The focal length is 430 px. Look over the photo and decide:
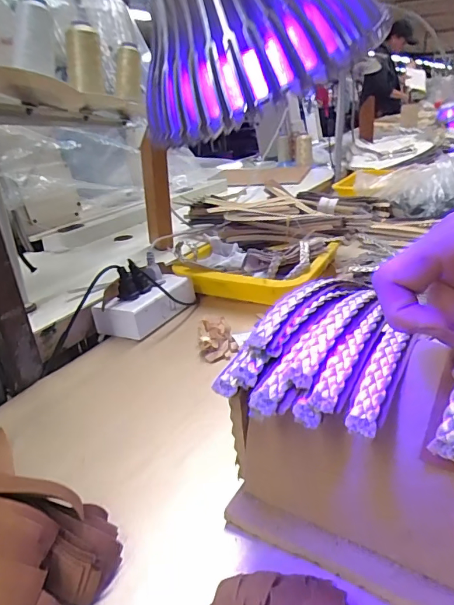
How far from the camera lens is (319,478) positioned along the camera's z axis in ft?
0.802

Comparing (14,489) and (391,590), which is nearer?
(391,590)

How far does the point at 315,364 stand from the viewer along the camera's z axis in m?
0.225

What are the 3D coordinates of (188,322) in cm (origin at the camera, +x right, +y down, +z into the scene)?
(-4.8, 2.4, 52.3)

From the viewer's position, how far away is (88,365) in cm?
45.2

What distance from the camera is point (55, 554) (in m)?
0.233

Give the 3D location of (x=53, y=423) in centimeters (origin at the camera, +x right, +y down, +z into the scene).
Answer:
(-15.0, 10.5, 36.9)

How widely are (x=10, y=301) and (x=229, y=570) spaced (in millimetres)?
300

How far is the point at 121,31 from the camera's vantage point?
0.902 m

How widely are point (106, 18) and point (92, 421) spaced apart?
0.856 meters

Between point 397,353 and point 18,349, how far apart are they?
344 millimetres

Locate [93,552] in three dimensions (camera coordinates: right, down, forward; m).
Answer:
(-0.074, 0.140, 0.238)

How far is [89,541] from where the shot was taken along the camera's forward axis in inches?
9.63

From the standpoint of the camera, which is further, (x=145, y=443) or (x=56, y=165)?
(x=56, y=165)

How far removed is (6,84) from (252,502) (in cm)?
50.0

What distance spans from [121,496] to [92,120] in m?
0.567

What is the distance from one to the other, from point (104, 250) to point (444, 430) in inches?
24.04

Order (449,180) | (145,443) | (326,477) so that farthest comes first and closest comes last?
(449,180)
(145,443)
(326,477)

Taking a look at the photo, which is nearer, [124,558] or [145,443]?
[124,558]

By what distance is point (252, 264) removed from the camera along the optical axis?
1.957ft

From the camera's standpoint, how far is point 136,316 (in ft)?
1.580

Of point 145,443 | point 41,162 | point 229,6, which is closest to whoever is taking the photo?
point 229,6

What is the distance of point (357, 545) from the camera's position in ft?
0.799
